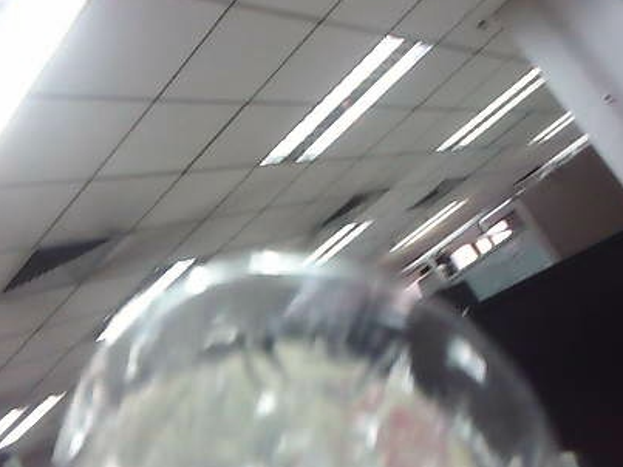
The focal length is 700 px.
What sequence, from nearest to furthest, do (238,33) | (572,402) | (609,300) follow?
(572,402)
(609,300)
(238,33)

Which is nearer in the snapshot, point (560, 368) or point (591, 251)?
point (560, 368)

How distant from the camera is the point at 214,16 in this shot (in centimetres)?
243.2

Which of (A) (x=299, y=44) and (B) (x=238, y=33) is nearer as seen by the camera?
(B) (x=238, y=33)

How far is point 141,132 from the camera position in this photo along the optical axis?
2.925 m

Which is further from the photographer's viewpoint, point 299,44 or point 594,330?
point 299,44

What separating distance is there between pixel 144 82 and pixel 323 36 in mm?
804

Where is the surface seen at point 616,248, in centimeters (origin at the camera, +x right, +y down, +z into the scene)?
(60.8, 3.0, 137.8)

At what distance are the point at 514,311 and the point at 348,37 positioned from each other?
83.07 inches

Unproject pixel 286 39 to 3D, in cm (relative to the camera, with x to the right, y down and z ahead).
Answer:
(-10.2, -79.5, 283.6)

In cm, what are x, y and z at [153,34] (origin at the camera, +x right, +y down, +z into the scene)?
(-53.7, -67.8, 239.0)

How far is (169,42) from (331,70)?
987 millimetres

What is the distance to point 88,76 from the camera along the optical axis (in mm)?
2415

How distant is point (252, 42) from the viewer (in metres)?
2.735

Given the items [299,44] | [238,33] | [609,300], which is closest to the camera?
[609,300]

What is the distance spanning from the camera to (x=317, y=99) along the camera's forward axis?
3463 mm

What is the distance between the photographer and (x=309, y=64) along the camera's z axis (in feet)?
10.201

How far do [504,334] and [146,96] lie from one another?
191.8cm

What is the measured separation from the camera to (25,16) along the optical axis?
2.006 meters

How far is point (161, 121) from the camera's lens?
2924mm

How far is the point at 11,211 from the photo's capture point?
2.989m

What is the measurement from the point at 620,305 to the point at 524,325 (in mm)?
234

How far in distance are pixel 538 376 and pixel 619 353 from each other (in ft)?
0.632
